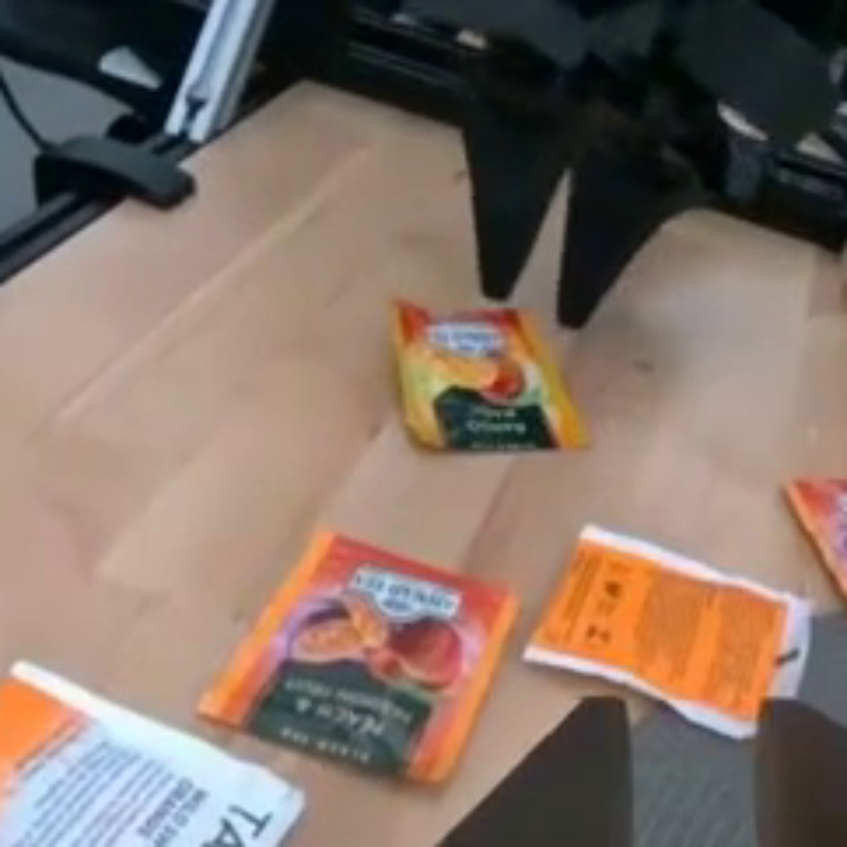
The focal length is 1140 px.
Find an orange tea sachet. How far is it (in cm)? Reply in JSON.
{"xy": [484, 390], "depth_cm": 41.7}
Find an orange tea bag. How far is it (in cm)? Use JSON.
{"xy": [351, 684], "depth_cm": 30.0}
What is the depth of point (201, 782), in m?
0.266
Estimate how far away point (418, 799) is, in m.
0.280
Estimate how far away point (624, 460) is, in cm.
40.9
